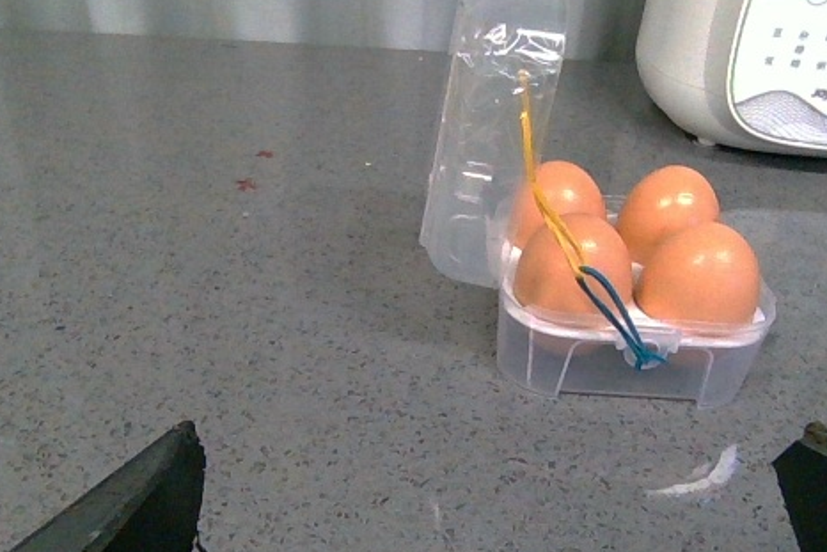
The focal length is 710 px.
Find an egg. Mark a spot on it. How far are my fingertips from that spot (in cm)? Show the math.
Where the fingertips would meet: pixel (490, 449), depth ~ 10.2 cm
Egg: pixel (700, 276), depth ~ 24.3 cm
Ahead = object depth - fingertip depth = 24.3 - 10.2 = 14.1 cm
Right of the fingertips ~ 8.5 cm
Down from the fingertips ~ -3.0 cm
Distance = sqrt(ahead**2 + right**2 + down**2) = sqrt(14.1**2 + 8.5**2 + (-3.0)**2) = 16.7 cm
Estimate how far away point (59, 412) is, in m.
0.242
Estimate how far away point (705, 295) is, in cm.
24.3
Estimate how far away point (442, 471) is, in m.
0.229
